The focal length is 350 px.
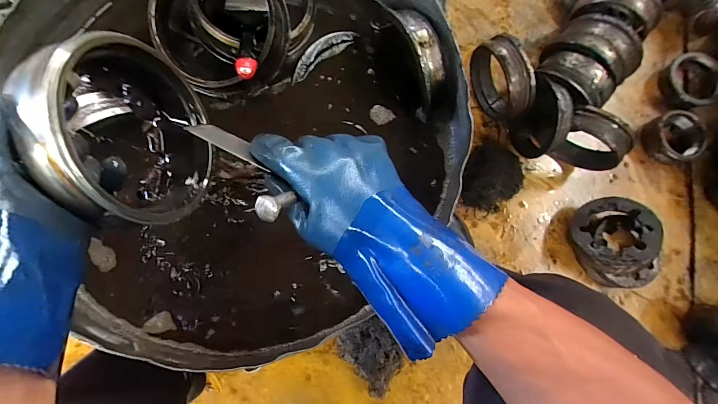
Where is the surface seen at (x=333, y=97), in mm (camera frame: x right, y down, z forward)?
(-36, -146, 494)

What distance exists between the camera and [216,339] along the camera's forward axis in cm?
42.6

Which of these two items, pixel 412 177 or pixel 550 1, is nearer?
pixel 412 177

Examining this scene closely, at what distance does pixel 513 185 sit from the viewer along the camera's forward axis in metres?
0.81

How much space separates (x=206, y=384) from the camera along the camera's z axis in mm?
737

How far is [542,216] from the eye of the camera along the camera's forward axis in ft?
2.85

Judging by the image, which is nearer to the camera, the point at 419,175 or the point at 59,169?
the point at 59,169

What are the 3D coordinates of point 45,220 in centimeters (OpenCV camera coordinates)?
(-23.2, 1.4, 26.0)

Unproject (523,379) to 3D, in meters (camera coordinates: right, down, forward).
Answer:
(0.114, 0.123, 0.243)

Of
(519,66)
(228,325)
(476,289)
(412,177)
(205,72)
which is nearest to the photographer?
(476,289)

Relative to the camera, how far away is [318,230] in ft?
0.87

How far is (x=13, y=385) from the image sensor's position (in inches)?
9.32

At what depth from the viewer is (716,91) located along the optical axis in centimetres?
87.3

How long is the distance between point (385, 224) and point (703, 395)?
1.08 m

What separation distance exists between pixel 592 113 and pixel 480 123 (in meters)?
0.23

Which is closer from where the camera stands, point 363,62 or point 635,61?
point 363,62

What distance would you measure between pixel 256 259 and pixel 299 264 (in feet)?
0.19

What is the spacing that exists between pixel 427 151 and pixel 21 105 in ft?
1.34

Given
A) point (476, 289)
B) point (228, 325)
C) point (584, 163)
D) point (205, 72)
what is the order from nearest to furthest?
point (476, 289)
point (228, 325)
point (205, 72)
point (584, 163)

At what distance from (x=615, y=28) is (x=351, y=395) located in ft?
3.21

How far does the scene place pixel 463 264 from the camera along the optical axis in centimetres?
25.3

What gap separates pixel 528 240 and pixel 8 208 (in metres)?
0.90

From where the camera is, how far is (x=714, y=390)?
815mm
